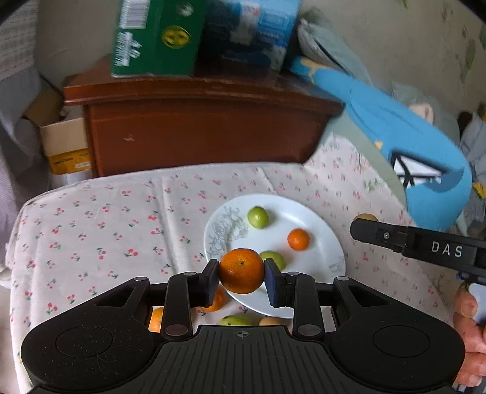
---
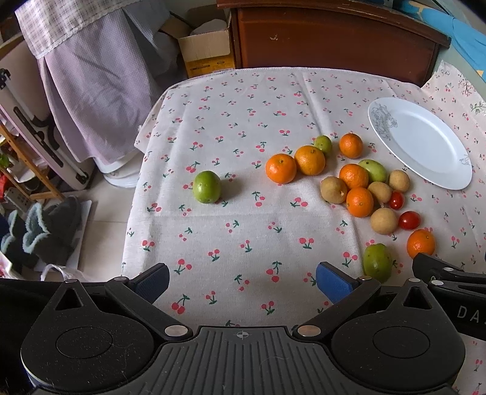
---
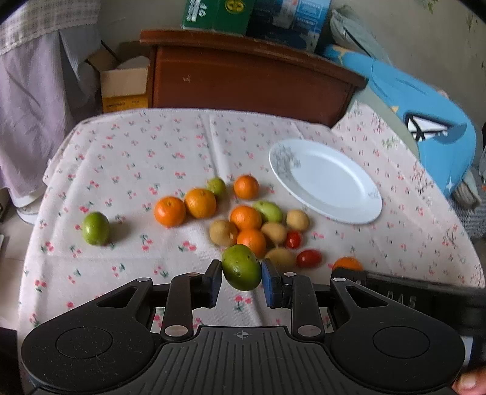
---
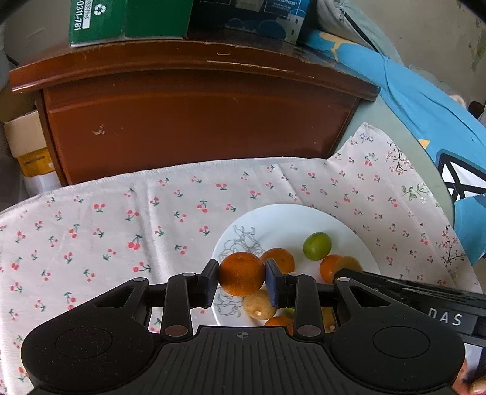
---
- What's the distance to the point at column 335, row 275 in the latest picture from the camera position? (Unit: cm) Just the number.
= 20.6
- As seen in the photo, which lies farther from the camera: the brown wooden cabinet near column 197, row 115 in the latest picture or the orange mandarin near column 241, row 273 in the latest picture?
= brown wooden cabinet
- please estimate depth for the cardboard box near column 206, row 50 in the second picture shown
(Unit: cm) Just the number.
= 45.4
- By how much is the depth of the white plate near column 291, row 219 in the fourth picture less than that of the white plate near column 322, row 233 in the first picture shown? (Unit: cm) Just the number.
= 8.0
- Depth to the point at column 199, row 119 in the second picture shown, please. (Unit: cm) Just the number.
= 31.4
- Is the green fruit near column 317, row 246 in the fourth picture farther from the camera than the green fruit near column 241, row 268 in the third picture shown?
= Yep.
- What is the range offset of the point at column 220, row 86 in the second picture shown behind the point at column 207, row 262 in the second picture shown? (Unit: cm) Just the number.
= 16.1
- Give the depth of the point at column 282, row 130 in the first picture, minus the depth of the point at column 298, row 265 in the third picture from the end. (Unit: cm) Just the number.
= 21.9
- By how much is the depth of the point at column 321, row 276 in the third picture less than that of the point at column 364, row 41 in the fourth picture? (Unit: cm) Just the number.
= 6.8
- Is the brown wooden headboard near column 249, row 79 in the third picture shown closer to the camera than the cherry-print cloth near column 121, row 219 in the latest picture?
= Nope.
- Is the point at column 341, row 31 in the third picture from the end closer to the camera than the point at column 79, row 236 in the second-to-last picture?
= Nope.
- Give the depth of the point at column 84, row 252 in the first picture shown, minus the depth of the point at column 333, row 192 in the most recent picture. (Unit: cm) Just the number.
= -10.2
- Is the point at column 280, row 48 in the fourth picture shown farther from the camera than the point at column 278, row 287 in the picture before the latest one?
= Yep.
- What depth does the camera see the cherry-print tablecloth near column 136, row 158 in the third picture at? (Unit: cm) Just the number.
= 29.5
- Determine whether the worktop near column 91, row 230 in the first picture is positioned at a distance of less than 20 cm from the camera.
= Nope.
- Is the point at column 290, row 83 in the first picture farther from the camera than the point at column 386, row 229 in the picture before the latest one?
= Yep.
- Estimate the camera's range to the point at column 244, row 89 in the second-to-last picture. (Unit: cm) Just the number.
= 41.5
